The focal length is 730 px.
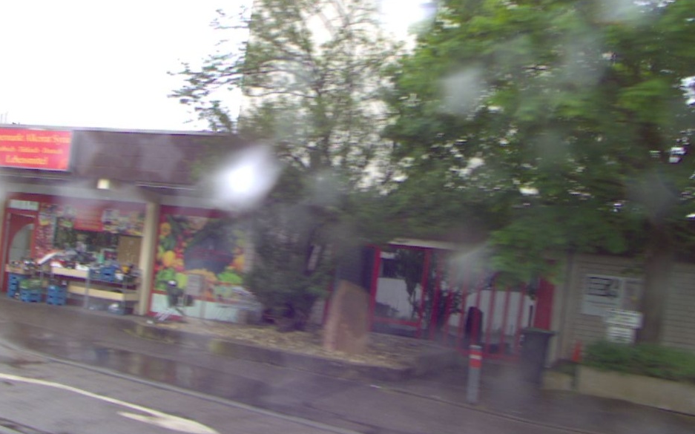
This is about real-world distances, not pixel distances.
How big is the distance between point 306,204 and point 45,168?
7.22 m

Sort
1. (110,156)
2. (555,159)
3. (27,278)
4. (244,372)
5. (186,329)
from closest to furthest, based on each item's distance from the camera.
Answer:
(244,372)
(555,159)
(186,329)
(110,156)
(27,278)

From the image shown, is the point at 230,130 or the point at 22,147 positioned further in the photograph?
the point at 22,147

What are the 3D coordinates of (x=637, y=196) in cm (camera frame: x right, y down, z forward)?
(565, -34, 1531)

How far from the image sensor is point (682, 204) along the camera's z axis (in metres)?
15.9

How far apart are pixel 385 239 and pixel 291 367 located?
9.27ft

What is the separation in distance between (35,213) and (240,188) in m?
8.93

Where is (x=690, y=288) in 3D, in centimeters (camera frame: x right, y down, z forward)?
(820, 171, 1869)

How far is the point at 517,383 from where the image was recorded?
14.5 m

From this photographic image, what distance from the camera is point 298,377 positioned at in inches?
446

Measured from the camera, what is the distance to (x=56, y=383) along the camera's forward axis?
28.2 feet

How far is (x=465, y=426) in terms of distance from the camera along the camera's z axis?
9373 mm

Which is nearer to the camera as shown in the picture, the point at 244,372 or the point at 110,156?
the point at 244,372

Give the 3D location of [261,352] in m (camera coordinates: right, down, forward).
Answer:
(-1.47, 2.19, 12.13)

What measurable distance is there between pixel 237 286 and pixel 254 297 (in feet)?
3.01

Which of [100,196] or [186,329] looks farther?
[100,196]

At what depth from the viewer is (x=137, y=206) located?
18.2 m

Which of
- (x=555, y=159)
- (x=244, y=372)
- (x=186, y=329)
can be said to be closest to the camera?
(x=244, y=372)

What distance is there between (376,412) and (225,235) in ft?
28.7

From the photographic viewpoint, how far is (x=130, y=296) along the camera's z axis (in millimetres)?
17131

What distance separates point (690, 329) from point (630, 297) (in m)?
1.50

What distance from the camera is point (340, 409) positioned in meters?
9.48

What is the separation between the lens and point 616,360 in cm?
1340
